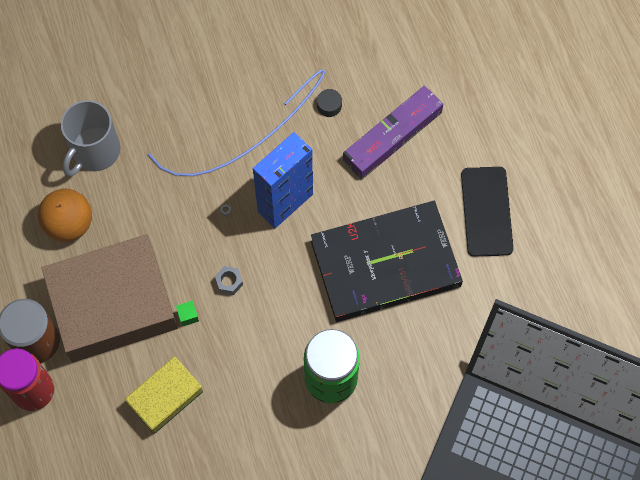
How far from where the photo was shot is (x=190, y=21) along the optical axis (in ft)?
7.533

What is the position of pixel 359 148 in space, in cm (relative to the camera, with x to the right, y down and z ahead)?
(6.4, -14.7, 217.6)

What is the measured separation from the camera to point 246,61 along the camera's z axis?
7.448 feet

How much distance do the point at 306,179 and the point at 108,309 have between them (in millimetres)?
364

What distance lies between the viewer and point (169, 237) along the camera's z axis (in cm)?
216.4

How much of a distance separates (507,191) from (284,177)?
0.394 metres

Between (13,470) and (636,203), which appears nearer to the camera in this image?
(13,470)

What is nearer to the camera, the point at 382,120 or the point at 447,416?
the point at 447,416

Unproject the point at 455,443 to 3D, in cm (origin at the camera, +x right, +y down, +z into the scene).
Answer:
(20.4, 30.7, 203.8)

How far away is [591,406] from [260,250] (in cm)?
56.9

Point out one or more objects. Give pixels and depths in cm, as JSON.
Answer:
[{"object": "cap", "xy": [329, 103], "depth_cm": 221.9}, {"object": "jar", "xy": [25, 380], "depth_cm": 194.5}]

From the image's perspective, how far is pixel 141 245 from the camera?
2092 mm

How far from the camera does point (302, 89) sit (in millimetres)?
2253

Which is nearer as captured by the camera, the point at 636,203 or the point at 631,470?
the point at 631,470

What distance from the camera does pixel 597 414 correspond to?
6.624 ft

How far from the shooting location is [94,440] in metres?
2.052

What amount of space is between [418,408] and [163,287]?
43.2 centimetres

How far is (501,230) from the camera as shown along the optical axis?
7.083 feet
